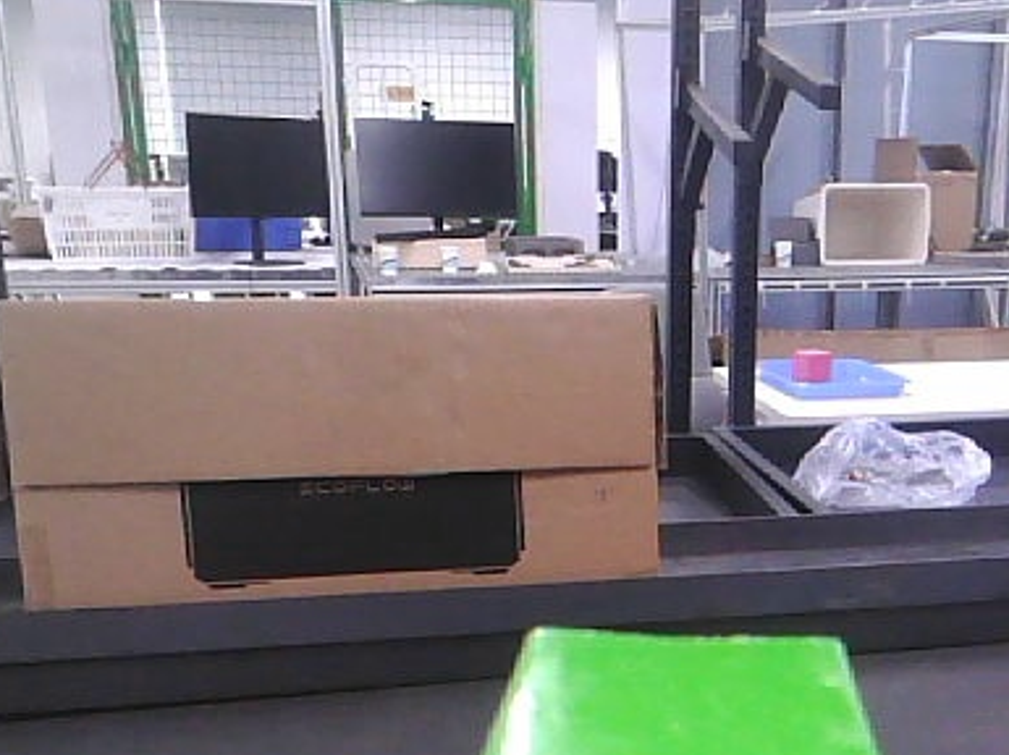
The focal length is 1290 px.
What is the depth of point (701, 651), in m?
0.114
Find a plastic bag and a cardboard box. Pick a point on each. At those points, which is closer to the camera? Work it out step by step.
Plastic bag: pixel (868, 462), depth ≈ 171.4 cm
Cardboard box: pixel (226, 449), depth ≈ 89.6 cm
Compare the depths: 89.6 < 171.4
Answer: cardboard box
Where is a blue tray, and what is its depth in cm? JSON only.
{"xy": [855, 378], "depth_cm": 226.5}
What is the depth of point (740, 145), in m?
1.654
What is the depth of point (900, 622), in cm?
102.1
